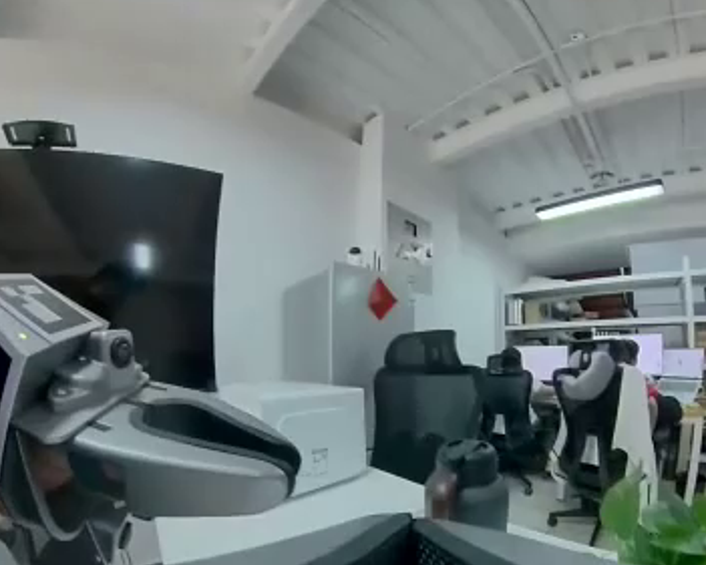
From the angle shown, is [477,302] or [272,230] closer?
[272,230]

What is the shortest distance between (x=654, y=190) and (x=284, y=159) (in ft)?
9.084

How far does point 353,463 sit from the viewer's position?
2.398 feet

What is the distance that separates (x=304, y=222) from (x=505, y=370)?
1.741 m

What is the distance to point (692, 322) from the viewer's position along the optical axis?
158.9 centimetres

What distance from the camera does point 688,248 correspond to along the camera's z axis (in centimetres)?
273.4

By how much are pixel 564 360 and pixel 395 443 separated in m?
1.998

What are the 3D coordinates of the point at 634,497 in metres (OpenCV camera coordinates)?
(0.258, 0.186, 0.157)

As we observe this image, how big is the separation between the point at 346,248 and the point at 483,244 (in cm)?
181.3

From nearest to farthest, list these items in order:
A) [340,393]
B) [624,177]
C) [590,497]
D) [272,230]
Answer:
[340,393]
[590,497]
[272,230]
[624,177]

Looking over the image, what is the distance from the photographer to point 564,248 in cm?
326.9

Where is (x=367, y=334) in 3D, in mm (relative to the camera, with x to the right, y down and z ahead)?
(60, 234, 1380)

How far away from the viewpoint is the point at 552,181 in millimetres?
2722

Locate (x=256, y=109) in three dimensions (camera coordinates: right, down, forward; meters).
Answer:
(-0.630, -1.112, 1.941)

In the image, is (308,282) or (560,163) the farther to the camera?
(560,163)

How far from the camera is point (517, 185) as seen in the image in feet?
9.543

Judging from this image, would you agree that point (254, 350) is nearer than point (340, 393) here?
No

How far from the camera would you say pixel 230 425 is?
6.67 inches

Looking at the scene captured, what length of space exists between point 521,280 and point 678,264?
234.5 cm

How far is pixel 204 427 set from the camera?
16.8 cm

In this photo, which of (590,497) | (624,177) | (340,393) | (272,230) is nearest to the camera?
(340,393)

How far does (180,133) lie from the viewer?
163.3 cm

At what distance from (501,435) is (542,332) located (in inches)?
66.26
